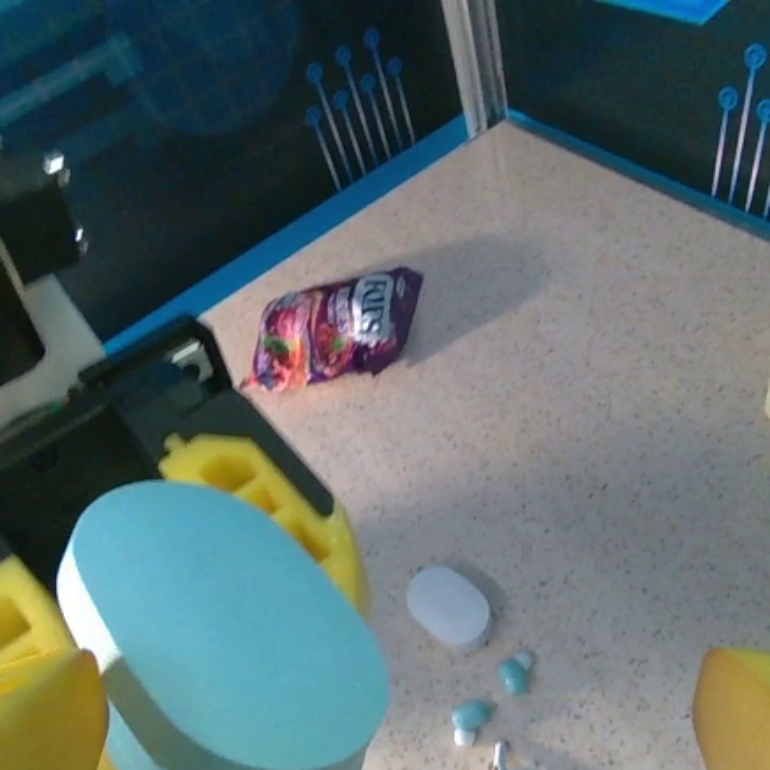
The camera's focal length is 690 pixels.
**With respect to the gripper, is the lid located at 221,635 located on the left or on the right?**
left

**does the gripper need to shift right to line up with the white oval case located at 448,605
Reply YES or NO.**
YES

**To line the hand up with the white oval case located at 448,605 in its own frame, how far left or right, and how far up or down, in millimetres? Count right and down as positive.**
34, 221

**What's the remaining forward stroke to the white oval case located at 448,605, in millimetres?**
275

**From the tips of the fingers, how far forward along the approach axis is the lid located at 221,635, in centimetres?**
1.1

